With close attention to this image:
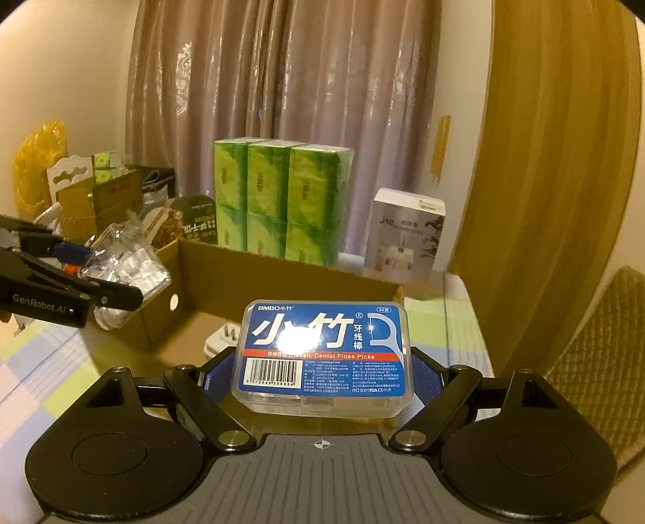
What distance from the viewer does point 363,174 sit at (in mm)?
1484

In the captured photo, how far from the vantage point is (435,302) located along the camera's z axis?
1.894 ft

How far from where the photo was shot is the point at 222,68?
122.4 centimetres

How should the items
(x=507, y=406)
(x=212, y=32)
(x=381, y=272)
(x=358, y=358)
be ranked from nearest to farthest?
1. (x=507, y=406)
2. (x=358, y=358)
3. (x=381, y=272)
4. (x=212, y=32)

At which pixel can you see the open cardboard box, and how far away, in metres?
(226,278), 0.422 metres

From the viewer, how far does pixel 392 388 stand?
0.318ft

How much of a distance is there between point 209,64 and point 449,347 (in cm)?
167.1

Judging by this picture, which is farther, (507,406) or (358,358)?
(358,358)

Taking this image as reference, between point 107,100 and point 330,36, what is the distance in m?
1.422

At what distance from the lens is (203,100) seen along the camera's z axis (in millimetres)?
1355

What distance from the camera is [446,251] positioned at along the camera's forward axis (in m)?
0.701

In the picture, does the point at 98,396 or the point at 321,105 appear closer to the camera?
the point at 98,396

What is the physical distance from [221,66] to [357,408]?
1678 millimetres

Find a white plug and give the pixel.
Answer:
(222, 339)

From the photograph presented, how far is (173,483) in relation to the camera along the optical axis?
4.0 centimetres

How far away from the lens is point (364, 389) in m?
0.098

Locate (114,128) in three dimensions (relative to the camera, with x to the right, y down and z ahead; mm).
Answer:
(-1359, -980, 1455)

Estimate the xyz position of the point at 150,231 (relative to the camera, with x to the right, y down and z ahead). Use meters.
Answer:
(-0.369, -0.100, 0.573)

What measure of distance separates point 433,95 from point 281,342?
168.3cm
